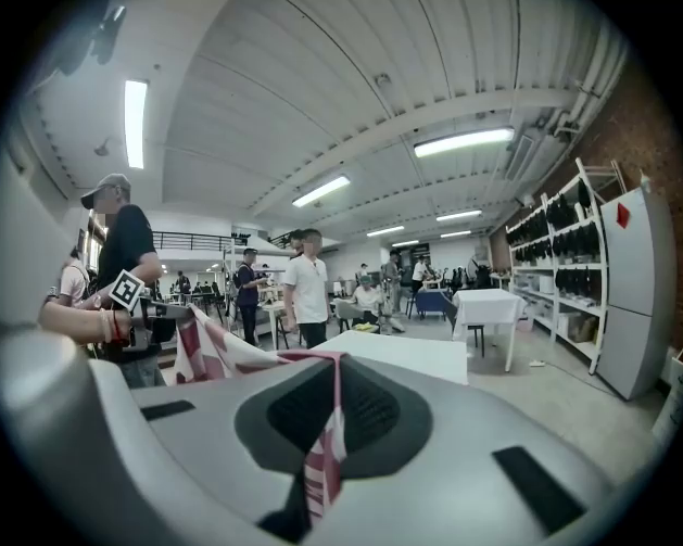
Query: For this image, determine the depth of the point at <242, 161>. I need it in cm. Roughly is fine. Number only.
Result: 191
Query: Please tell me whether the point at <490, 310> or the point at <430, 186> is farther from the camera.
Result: point at <430, 186>
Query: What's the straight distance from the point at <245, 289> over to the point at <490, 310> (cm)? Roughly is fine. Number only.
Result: 303
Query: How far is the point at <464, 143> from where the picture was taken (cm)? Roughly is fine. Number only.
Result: 131
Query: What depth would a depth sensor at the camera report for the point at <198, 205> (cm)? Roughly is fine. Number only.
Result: 266
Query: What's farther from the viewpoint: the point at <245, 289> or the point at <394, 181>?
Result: point at <394, 181>
